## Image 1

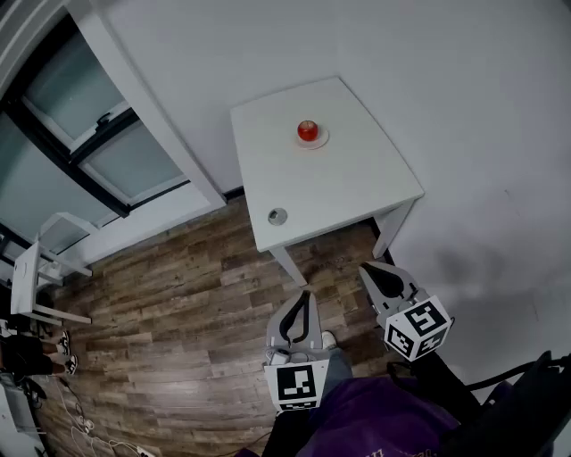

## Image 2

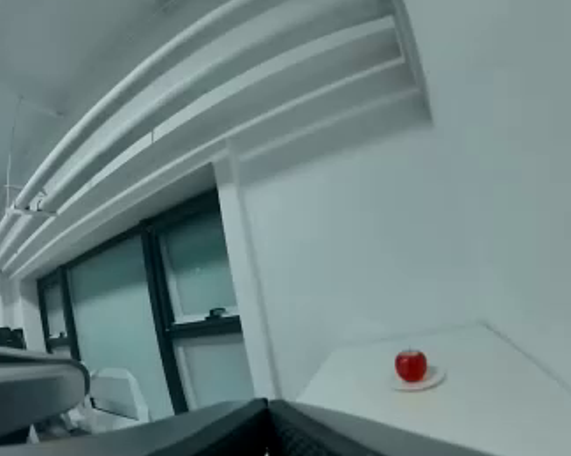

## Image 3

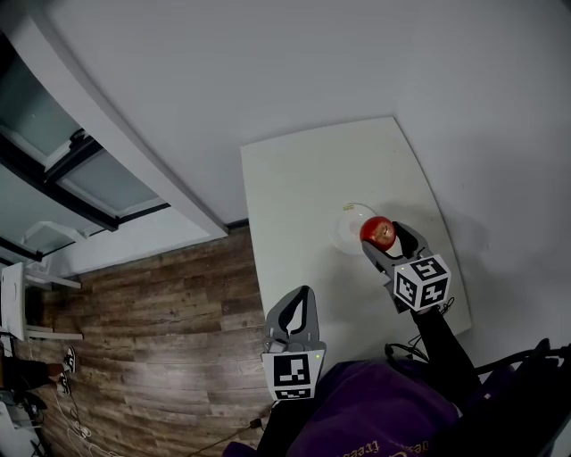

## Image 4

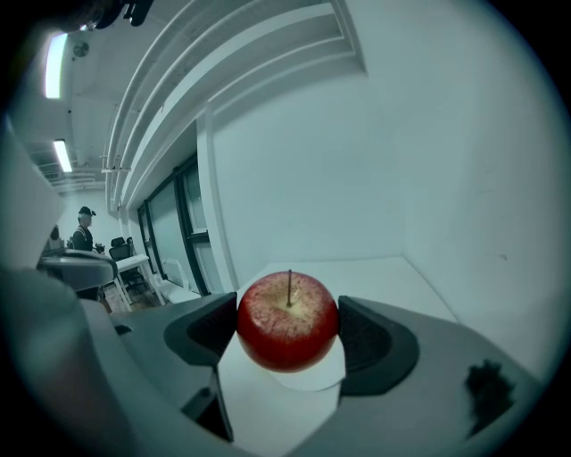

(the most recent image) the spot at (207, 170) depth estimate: 2.2 ft
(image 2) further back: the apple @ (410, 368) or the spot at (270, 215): the spot at (270, 215)
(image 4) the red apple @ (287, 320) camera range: 0.2 ft
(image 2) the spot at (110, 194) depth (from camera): 5.6 ft
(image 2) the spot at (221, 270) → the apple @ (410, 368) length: 4.1 ft
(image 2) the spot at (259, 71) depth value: 3.8 ft
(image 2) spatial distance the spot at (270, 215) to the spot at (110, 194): 4.2 ft
